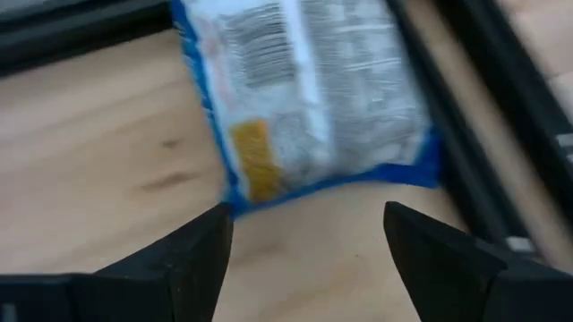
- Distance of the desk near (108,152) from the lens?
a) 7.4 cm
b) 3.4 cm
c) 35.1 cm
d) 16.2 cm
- d
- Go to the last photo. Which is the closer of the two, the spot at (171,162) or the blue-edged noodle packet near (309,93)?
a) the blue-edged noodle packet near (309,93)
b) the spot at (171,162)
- a
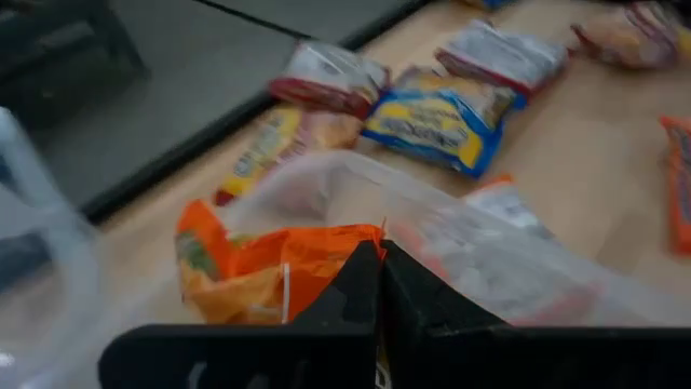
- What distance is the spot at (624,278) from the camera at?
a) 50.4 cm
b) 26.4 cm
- b
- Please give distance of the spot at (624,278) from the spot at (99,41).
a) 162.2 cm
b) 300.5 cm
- b
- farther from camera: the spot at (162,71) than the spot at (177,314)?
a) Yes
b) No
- a
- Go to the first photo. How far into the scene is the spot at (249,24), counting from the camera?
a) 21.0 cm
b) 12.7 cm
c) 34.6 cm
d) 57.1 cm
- b
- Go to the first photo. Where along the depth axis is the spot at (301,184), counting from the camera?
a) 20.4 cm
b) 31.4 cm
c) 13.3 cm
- c
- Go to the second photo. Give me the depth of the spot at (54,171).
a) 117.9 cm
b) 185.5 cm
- b
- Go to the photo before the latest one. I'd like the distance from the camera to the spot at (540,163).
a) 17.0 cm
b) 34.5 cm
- a
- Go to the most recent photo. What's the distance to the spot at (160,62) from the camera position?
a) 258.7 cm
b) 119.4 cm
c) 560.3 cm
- a
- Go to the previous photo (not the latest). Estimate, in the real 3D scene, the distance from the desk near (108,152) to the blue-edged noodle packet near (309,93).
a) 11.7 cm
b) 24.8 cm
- a
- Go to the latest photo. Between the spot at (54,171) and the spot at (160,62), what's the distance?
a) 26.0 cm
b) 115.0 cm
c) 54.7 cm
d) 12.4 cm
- b
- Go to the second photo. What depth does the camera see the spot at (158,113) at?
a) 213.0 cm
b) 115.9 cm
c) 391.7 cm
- a
